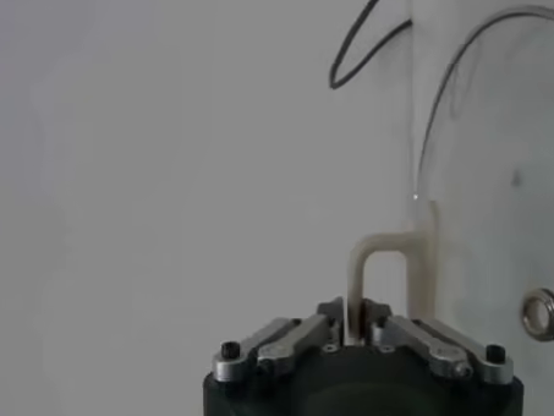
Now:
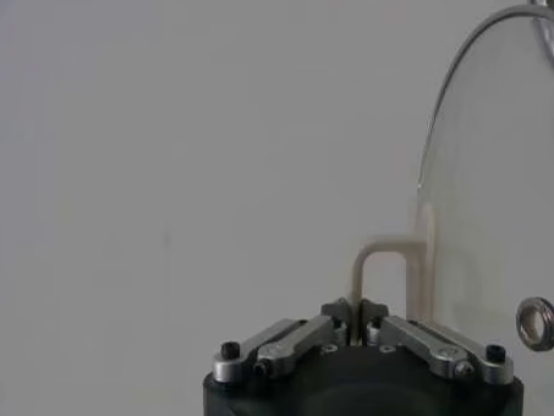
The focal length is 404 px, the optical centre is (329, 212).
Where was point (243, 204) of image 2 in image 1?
[10, 107]
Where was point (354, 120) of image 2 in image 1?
[126, 19]
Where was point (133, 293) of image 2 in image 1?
out of view
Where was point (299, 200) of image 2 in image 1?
[70, 102]
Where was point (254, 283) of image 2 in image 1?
[25, 191]
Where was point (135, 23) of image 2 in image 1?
out of view
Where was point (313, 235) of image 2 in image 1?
[87, 140]
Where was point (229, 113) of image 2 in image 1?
out of view
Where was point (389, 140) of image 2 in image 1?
[164, 40]
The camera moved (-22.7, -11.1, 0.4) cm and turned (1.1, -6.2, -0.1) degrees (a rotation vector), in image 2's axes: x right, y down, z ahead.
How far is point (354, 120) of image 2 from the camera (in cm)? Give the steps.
Match in image 1: (126, 19)
Lens distortion: small
With the camera's turn undone = (126, 19) rotated by (-1.1, 6.2, 0.1) degrees = (180, 37)
Parallax in x = 180 - 354 = -174 px
Pixels from centre = 180 - 329 = -149 px
Depth = (focal length · move right - pixels from centre · move ahead) / parallax = (404 · (-22.7) - (-149) · 0.4) / (-174) = (-9170.8 - (-59.6)) / (-174) = -9111.2 / (-174) = 52.4 cm
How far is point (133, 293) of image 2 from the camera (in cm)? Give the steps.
Match in image 1: out of view, so can't triangulate
Depth ≈ 54.5 cm
